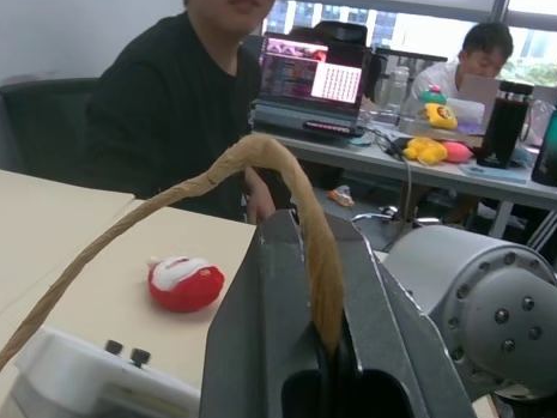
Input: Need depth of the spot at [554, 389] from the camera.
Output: 213 mm
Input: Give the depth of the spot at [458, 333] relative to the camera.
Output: 195 mm
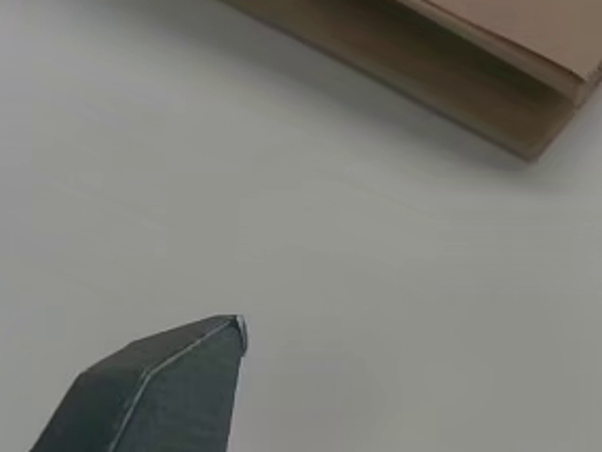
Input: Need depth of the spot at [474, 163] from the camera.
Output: 189 mm
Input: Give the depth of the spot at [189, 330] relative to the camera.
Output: 97 mm
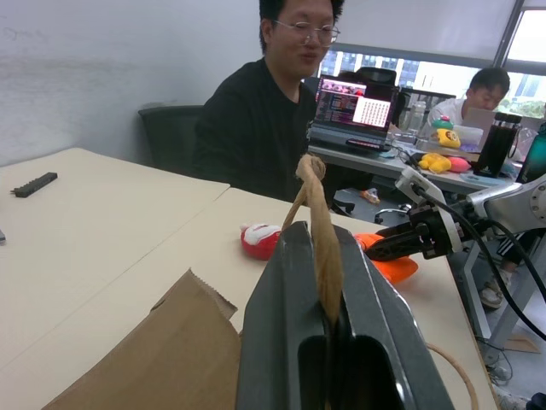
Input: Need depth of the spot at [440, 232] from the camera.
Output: 417 mm
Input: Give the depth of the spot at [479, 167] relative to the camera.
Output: 1142 mm
